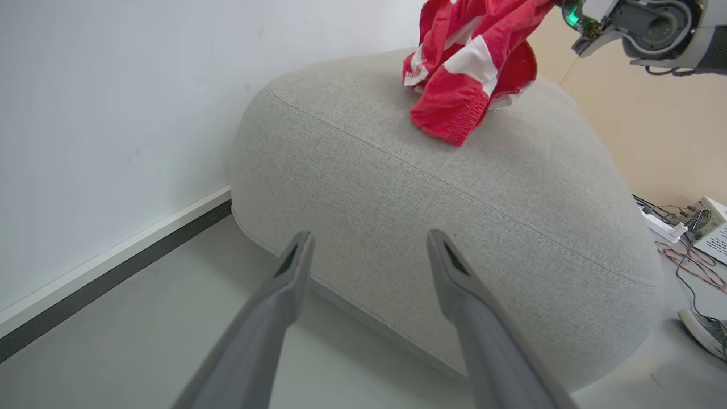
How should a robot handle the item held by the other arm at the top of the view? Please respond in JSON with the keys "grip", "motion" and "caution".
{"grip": "Pinch a fold of the fabric firmly", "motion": "Lift slowly and smoothly", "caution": "Avoid colliding with the other arm or pulling against its hold"}
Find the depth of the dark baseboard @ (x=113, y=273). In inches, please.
15.8
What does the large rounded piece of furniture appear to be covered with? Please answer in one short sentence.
It appears to be covered with a woven fabric.
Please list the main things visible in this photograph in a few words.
Grey beanbag-like seat, red and white cloth item, robot arm, gripper fingers, cables, wall, floor.
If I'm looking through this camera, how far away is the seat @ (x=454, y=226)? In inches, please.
11.0
